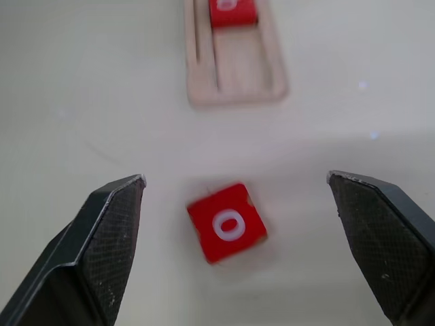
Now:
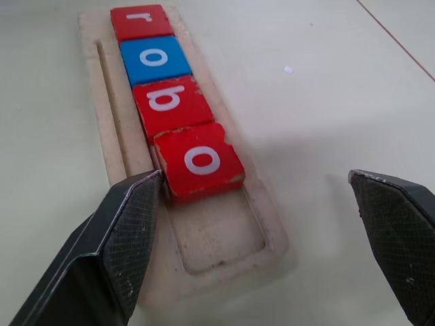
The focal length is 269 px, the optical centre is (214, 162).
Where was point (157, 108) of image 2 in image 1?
[220, 9]
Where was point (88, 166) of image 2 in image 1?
[174, 41]
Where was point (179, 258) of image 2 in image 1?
[215, 90]
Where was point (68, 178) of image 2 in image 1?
[163, 47]
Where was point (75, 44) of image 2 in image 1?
out of view
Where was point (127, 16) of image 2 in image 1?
out of view
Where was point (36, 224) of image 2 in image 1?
[144, 66]
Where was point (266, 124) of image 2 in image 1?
[294, 26]
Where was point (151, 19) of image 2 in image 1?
out of view
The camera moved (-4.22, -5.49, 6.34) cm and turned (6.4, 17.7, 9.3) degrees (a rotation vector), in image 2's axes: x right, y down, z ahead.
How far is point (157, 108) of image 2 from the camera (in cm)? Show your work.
In image 1: (220, 9)
Lens distortion: small
Without the rotation = (220, 9) rotated by (-6.4, -17.7, -9.3) degrees = (114, 47)
Shift in y = 47 - 108 = -61 px
Pixels from centre = 47 - 162 = -115 px
Depth = (focal length * move down - pixels from centre * move ahead) / shift = (269 * (-5.49) - (-115) * 6.34) / (-61) = (-1476.81 - (-729.1)) / (-61) = -747.71 / (-61) = 12.3 cm
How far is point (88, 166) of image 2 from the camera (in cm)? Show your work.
In image 1: (174, 41)
Lens distortion: small
Without the rotation = (174, 41) rotated by (-6.4, -17.7, -9.3) degrees = (67, 80)
Shift in y = 80 - 166 = -86 px
Pixels from centre = 80 - 162 = -82 px
Depth = (focal length * move down - pixels from centre * move ahead) / shift = (269 * (-5.49) - (-82) * 6.34) / (-86) = (-1476.81 - (-519.88)) / (-86) = -956.93 / (-86) = 11.1 cm
